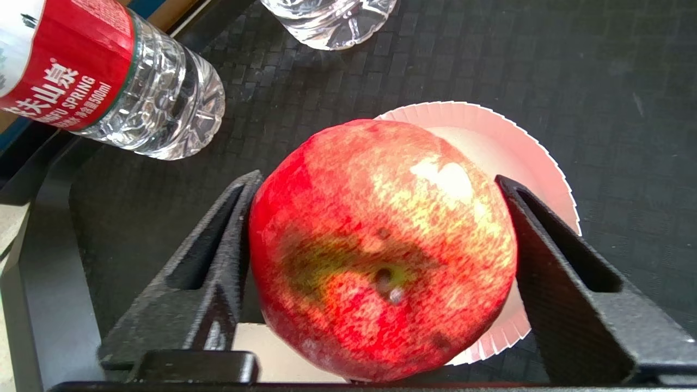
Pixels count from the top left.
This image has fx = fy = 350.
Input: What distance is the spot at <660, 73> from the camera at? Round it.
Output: 13 cm
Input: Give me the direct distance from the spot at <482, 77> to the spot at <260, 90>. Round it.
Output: 12 cm
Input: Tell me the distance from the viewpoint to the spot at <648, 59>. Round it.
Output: 13 cm
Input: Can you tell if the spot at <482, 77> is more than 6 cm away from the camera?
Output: yes
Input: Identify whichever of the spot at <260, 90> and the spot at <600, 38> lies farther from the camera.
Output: the spot at <260, 90>
